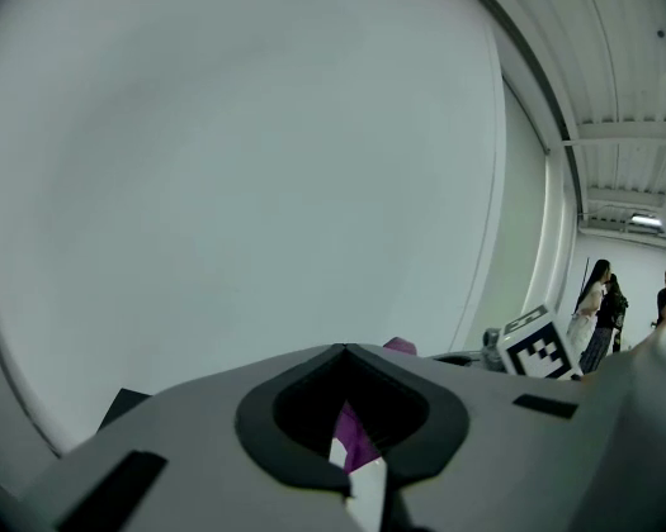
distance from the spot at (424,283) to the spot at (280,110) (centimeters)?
~49.7 cm
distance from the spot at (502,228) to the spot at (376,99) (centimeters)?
~99.6 cm
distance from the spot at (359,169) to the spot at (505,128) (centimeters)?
~78.0 cm
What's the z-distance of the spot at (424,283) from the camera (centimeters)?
~46.8 cm
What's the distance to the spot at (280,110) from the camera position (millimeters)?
~264 mm
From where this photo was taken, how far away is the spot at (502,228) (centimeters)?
~81.8 cm
